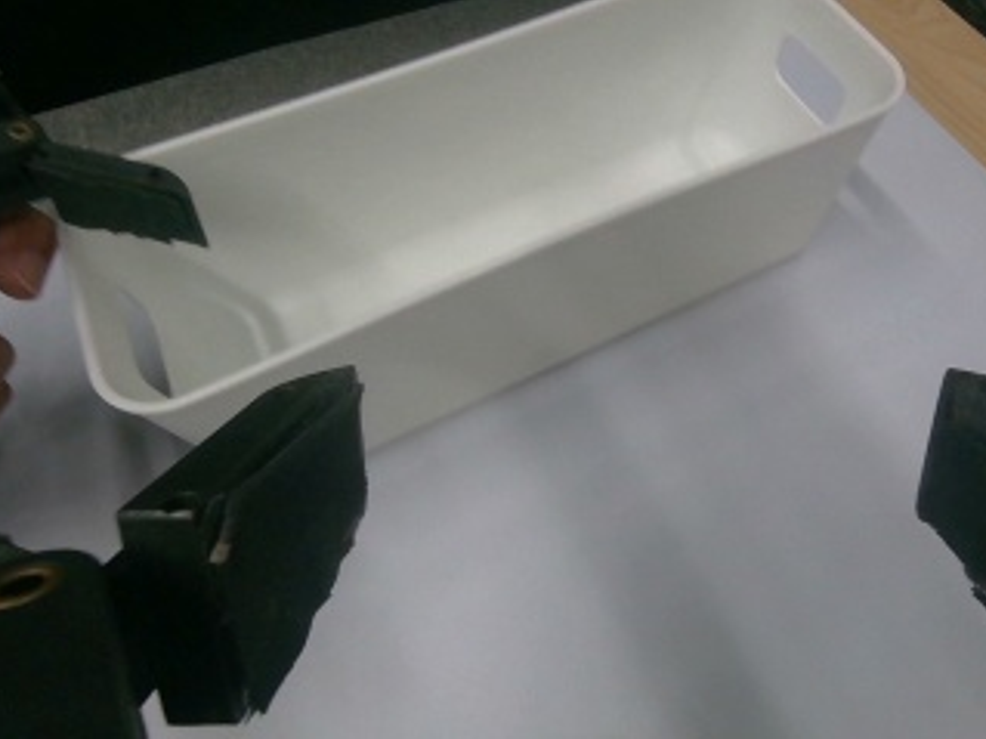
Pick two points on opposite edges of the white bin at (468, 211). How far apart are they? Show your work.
Physical span ~ 27.1 cm
Opposite edges: (87, 355), (902, 82)
Span in the image = sqrt((902 - 87)**2 + (355 - 82)**2) = 860 px
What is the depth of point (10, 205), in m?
0.18
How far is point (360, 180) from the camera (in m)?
0.27
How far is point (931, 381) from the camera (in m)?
0.29
